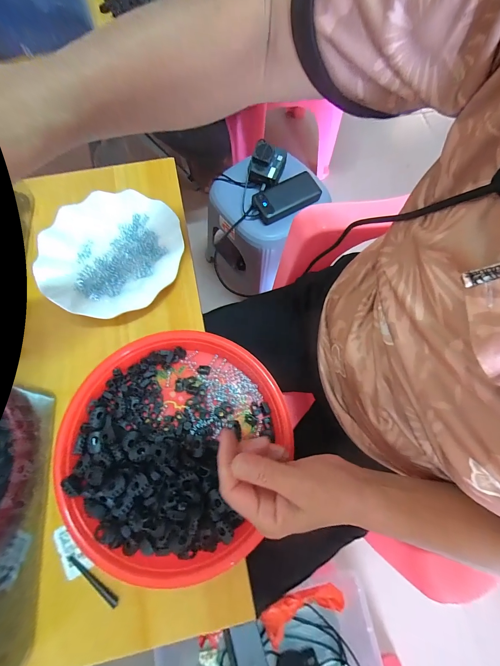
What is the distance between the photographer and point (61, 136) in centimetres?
17.7

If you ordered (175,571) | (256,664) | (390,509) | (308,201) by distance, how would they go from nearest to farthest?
(390,509) → (175,571) → (256,664) → (308,201)

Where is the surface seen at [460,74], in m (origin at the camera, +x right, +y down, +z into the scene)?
(0.126, -0.155, 0.162)

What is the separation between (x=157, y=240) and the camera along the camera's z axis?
1.215 feet

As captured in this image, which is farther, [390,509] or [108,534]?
[108,534]

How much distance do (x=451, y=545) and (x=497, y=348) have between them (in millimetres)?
196

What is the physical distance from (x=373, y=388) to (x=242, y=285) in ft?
2.169

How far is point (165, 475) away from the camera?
27.1 cm

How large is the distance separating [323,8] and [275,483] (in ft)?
1.054

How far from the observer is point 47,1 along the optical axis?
1.417 ft

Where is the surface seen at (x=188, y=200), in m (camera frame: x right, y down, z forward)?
(-0.235, -0.505, 1.030)

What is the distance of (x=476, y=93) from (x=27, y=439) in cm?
45.6

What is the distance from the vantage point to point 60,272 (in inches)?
13.84

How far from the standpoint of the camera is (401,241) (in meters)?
0.222

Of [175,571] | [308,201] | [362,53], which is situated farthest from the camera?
[308,201]

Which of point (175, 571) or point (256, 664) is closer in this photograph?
point (175, 571)

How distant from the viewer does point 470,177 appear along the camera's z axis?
0.177 metres

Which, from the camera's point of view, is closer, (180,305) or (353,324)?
(353,324)

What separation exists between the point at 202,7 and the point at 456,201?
0.728 feet

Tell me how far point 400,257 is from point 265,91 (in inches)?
7.35

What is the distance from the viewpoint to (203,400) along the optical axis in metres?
0.320

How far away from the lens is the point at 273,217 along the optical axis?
2.032ft

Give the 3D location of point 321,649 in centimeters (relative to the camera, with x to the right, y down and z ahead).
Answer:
(12.8, 56.6, 48.4)
